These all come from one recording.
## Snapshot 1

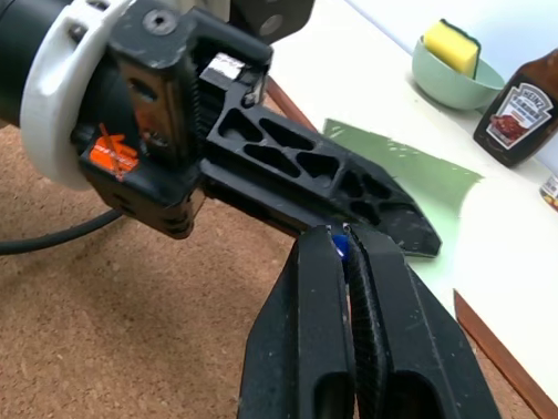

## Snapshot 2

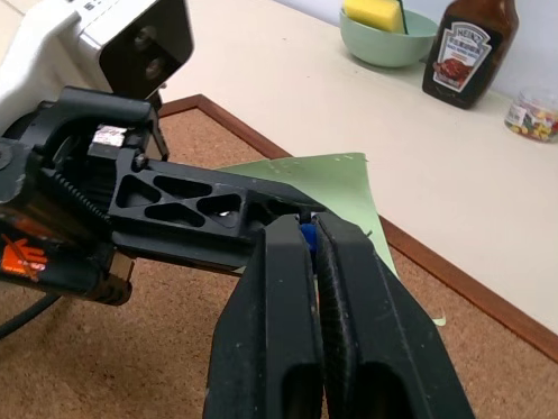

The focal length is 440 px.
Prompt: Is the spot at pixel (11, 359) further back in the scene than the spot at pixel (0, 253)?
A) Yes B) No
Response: A) Yes

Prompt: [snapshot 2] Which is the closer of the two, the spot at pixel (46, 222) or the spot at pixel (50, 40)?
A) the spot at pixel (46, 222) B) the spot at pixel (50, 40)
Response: A) the spot at pixel (46, 222)

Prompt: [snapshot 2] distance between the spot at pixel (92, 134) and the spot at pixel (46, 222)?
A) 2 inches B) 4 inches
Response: A) 2 inches

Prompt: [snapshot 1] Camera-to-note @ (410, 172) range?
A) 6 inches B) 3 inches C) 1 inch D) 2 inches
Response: A) 6 inches

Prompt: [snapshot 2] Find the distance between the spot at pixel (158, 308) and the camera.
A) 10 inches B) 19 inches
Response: A) 10 inches

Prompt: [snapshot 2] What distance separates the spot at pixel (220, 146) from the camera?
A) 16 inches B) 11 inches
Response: A) 16 inches

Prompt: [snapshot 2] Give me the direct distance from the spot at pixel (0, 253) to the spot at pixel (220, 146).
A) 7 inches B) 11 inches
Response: B) 11 inches

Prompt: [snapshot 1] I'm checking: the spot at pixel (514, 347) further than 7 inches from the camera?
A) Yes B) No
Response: A) Yes

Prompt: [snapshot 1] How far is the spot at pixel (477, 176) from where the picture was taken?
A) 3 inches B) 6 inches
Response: B) 6 inches

